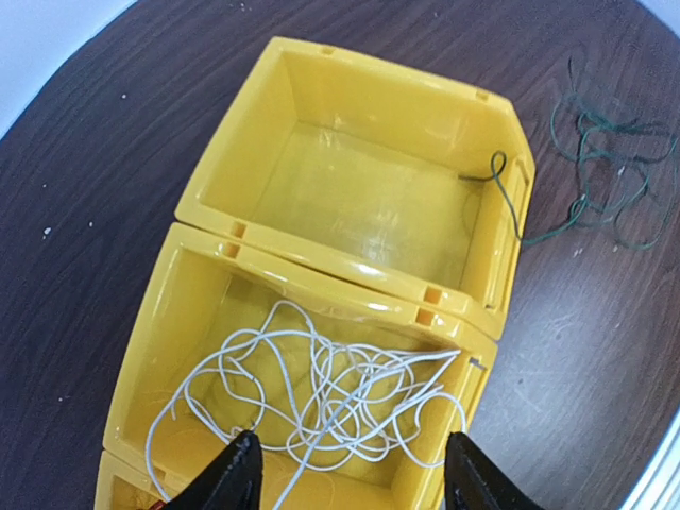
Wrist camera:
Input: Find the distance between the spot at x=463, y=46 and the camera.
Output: The depth of the spot at x=463, y=46 is 26.8 centimetres.
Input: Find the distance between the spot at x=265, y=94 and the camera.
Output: The depth of the spot at x=265, y=94 is 17.7 centimetres.
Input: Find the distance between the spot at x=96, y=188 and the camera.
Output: The depth of the spot at x=96, y=188 is 24.0 centimetres.
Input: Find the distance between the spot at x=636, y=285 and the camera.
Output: The depth of the spot at x=636, y=285 is 22.9 centimetres.
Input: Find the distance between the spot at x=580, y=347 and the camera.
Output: The depth of the spot at x=580, y=347 is 22.0 centimetres.
